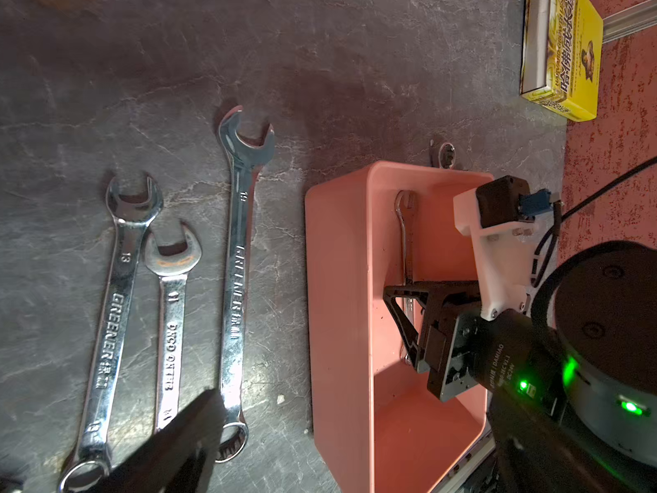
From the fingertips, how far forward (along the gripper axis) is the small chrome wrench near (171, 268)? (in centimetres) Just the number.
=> 8.3
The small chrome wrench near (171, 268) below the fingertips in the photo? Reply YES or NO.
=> NO
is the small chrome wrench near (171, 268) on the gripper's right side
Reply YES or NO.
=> NO
